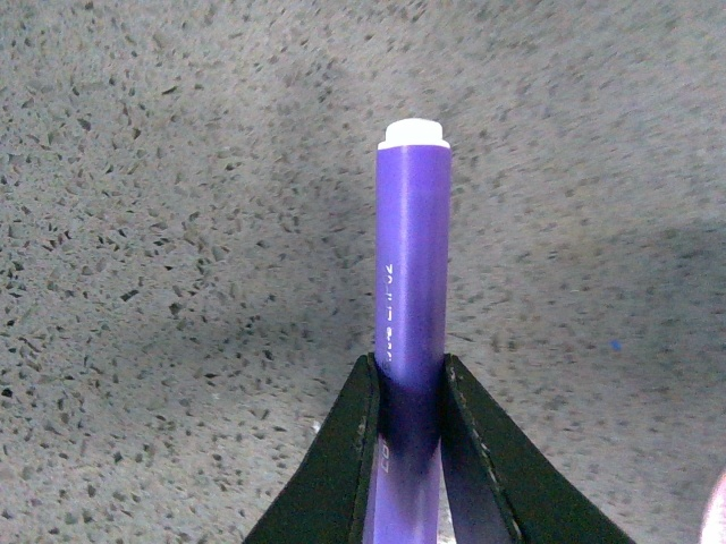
* **sensor-to-point x=180, y=220 distance:** 11 cm.
* **depth excess of point x=605, y=49 over point x=135, y=197:** 4 cm.
* **distance camera to point x=442, y=324:** 9 cm.
* **distance from point x=180, y=220 to point x=319, y=69:** 6 cm.
